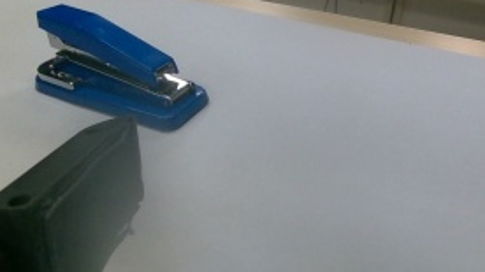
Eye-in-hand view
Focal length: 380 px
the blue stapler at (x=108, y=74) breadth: 57 mm
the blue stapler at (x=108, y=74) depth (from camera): 270 mm
